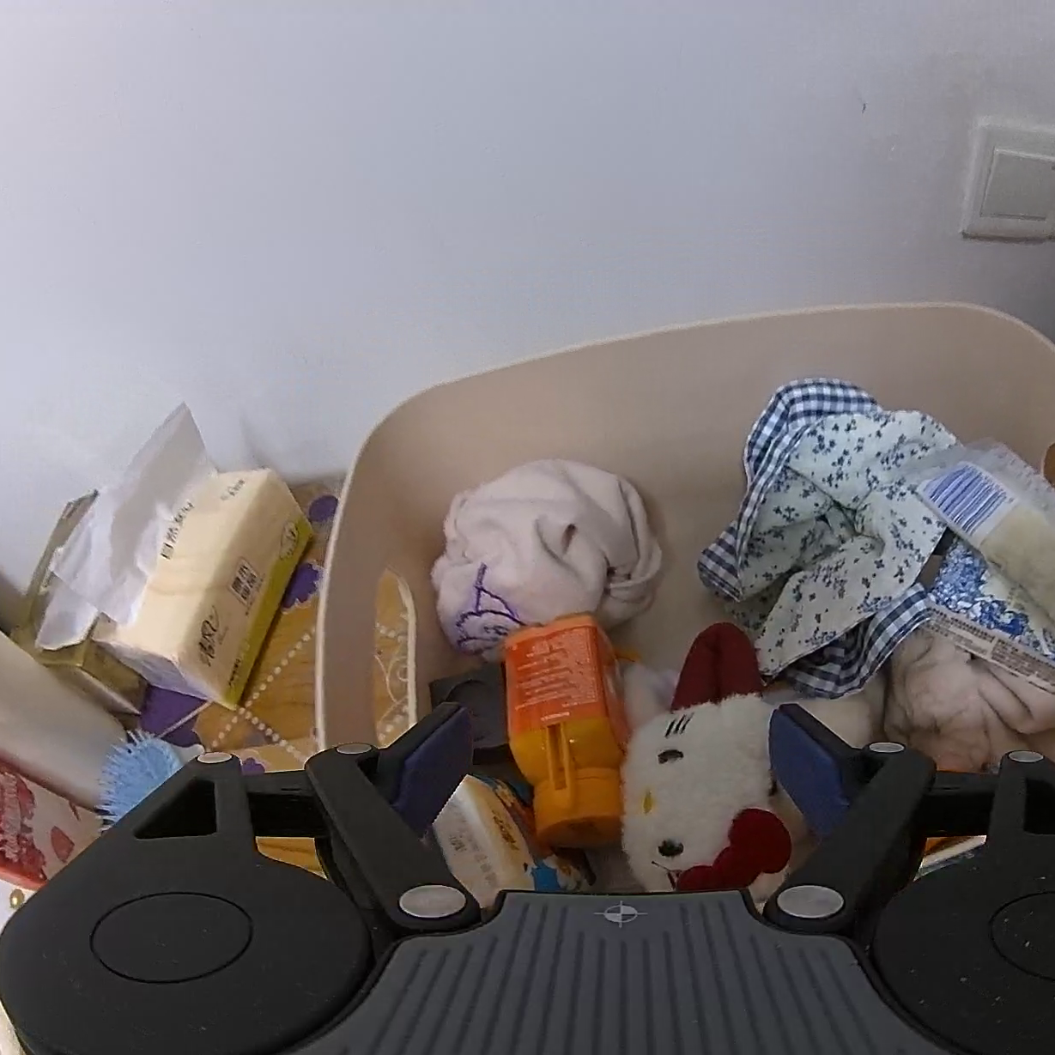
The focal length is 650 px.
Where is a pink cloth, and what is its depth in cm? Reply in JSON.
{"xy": [547, 549], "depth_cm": 23.8}
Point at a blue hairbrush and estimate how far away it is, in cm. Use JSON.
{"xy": [138, 768], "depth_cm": 25.3}
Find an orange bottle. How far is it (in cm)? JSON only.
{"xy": [563, 703], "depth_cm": 22.2}
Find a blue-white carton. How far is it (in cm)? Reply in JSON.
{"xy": [984, 626], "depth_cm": 20.1}
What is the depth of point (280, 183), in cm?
27.0
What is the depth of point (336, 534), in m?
0.202
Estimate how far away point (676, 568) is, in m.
0.301
